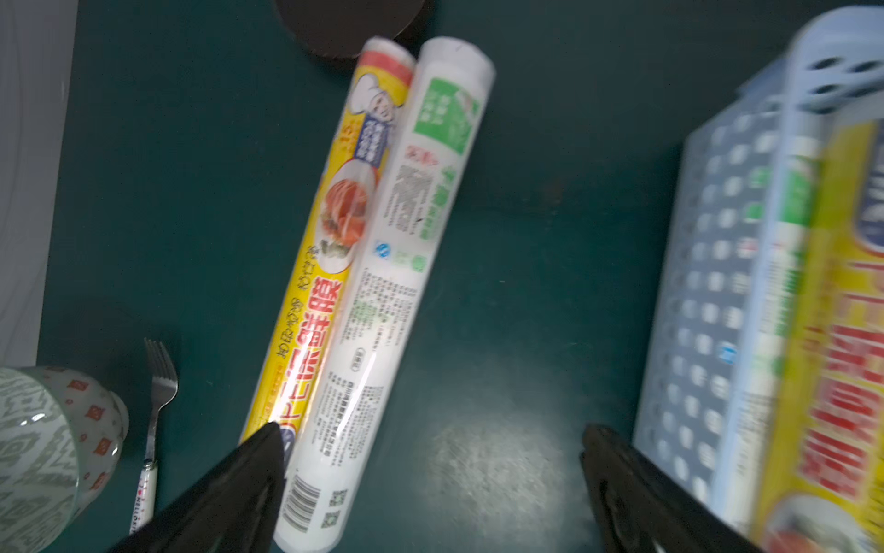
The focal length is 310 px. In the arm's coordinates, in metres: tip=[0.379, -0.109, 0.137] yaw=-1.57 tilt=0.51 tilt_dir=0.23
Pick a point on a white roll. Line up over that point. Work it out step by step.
White roll: pixel (397, 286)
Where the gripper would land: (460, 352)
Gap right in the picture ≈ -0.033 m
Gap up in the picture ≈ 0.043 m
Picture right, in the arm's axes = (cos(yaw), sin(yaw)) = (cos(-1.57), sin(-1.57)) = (0.001, -1.000)
Picture up, in the arm's axes = (-sin(yaw), cos(yaw)) = (1.000, 0.001)
Move = gap right * picture right + gap up * picture up = -0.033 * (0.001, -1.000) + 0.043 * (1.000, 0.001) = (0.043, 0.033) m
New position = tip + move = (0.379, -0.109) + (0.043, 0.033) = (0.422, -0.076) m
Distance to move = sqrt(0.043^2 + 0.033^2) = 0.054 m
Lined up already (within 0.02 m)? 0.054 >= 0.02, so no
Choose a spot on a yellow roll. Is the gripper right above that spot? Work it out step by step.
Yellow roll: pixel (330, 240)
Where the gripper would land: (460, 352)
Gap right in the picture ≈ -0.076 m
Gap up in the picture ≈ 0.069 m
Picture right, in the arm's axes = (cos(yaw), sin(yaw)) = (cos(-1.57), sin(-1.57)) = (0.001, -1.000)
Picture up, in the arm's axes = (-sin(yaw), cos(yaw)) = (1.000, 0.001)
Move = gap right * picture right + gap up * picture up = -0.076 * (0.001, -1.000) + 0.069 * (1.000, 0.001) = (0.069, 0.076) m
New position = tip + move = (0.379, -0.109) + (0.069, 0.076) = (0.448, -0.033) m
Distance to move = sqrt(0.069^2 + 0.076^2) = 0.103 m
Lined up (within 0.02 m)? 0.103 >= 0.02, so no
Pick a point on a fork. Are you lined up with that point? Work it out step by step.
Fork: pixel (157, 406)
Where the gripper would land: (460, 352)
Gap right in the picture ≈ -0.242 m
Gap up in the picture ≈ -0.048 m
Picture right, in the arm's axes = (cos(yaw), sin(yaw)) = (cos(-1.57), sin(-1.57)) = (0.001, -1.000)
Picture up, in the arm's axes = (-sin(yaw), cos(yaw)) = (1.000, 0.001)
Move = gap right * picture right + gap up * picture up = -0.242 * (0.001, -1.000) + (-0.048) * (1.000, 0.001) = (-0.048, 0.242) m
New position = tip + move = (0.379, -0.109) + (-0.048, 0.242) = (0.331, 0.133) m
Distance to move = sqrt((-0.048)^2 + 0.242^2) = 0.247 m
Lined up (within 0.02 m)? 0.247 >= 0.02, so no
